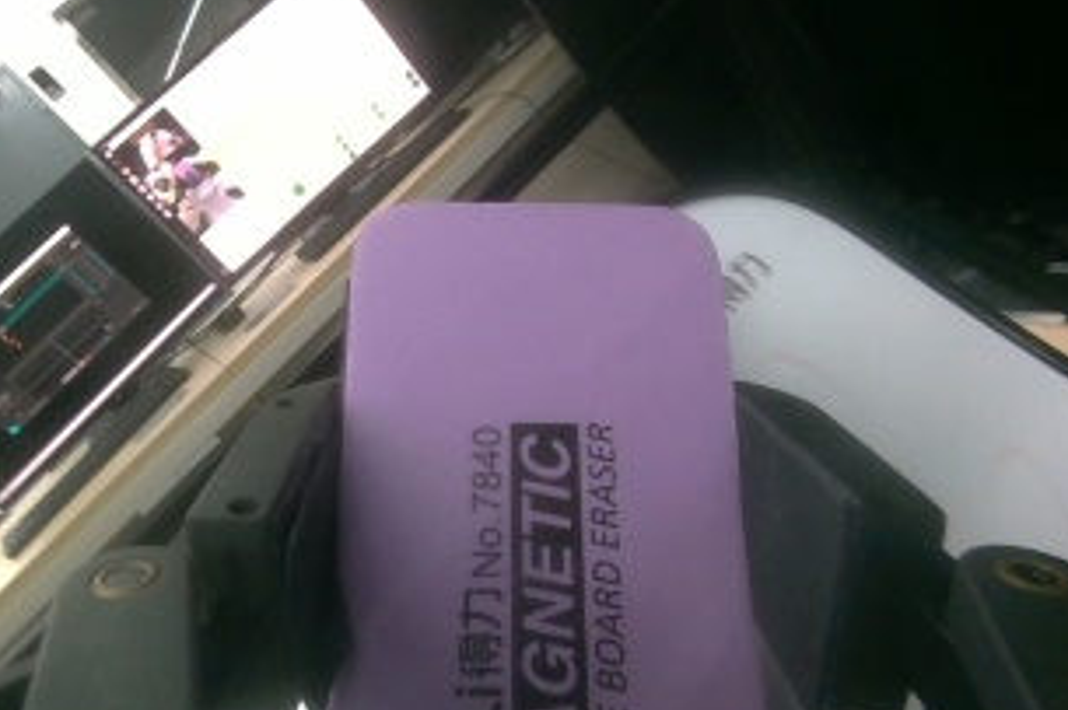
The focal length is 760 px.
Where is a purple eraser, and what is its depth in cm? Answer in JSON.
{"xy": [548, 687], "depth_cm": 8.4}
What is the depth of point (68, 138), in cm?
360.5
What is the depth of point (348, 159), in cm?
155.2
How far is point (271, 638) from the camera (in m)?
0.07
